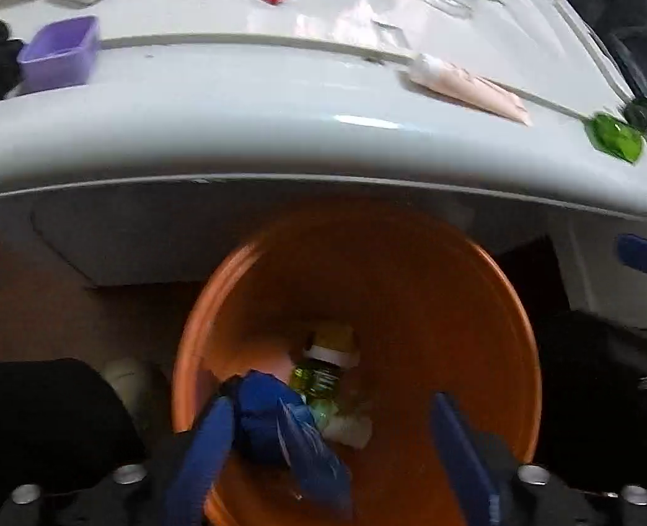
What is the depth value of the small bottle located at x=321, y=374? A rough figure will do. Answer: 408 mm
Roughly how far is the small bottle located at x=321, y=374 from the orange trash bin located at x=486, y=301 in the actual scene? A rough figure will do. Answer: 216 mm
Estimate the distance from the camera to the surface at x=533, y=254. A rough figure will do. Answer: 537 mm
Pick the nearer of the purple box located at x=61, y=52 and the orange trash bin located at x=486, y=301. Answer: the purple box
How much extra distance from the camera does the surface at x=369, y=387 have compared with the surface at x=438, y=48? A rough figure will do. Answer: 230 mm
